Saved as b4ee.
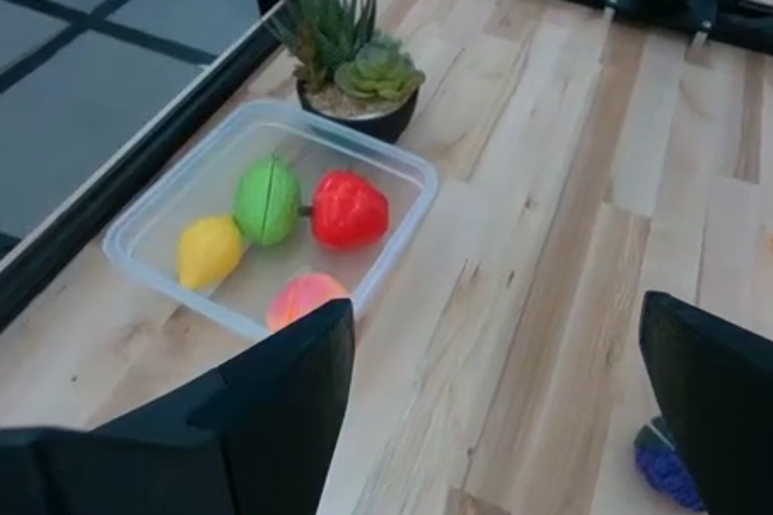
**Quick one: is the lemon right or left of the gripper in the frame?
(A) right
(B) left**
(B) left

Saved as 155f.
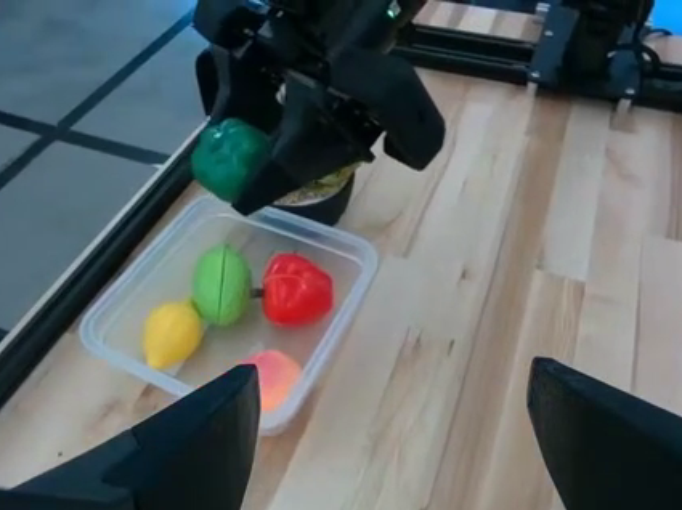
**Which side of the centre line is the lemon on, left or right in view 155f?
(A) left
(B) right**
(A) left

